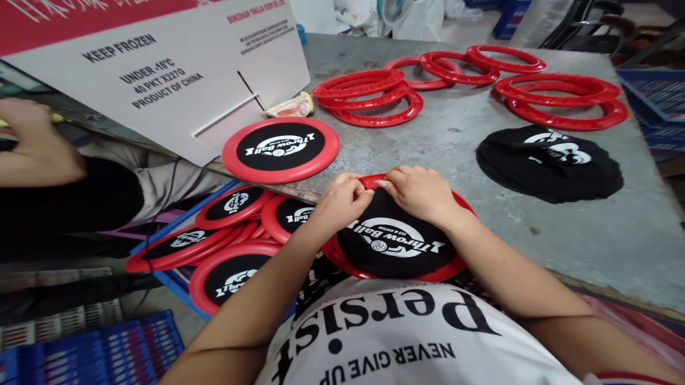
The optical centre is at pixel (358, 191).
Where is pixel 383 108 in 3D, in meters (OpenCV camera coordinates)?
(0.081, -0.352, 0.538)

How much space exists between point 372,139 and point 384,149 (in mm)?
56

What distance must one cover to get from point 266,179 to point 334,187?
0.748 ft

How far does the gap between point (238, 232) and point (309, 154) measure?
504 mm

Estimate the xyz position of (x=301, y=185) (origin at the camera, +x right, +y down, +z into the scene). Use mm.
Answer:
(-133, -19, 398)

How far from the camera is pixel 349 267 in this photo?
352mm

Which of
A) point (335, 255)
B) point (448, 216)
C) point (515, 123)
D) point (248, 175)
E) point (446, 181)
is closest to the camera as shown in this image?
point (448, 216)

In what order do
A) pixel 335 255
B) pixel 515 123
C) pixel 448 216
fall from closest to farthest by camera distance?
1. pixel 448 216
2. pixel 335 255
3. pixel 515 123

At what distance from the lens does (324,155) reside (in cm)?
42.1

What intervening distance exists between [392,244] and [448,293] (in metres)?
0.129

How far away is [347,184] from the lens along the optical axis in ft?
0.856

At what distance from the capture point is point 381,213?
30.2 cm

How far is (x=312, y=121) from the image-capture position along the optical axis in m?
0.453

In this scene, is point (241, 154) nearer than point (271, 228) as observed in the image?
Yes

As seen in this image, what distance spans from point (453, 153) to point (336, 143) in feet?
1.005

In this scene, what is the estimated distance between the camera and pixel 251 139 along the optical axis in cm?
44.8

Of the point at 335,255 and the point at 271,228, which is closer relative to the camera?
the point at 335,255

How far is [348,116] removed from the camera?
508 millimetres

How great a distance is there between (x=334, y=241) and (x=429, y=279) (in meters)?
0.202

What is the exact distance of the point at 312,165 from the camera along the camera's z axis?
1.347 feet

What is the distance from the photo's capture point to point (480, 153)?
423 millimetres

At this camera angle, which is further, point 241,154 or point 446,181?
point 241,154

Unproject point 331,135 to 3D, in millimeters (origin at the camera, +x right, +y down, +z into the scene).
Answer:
(-72, -201, 448)
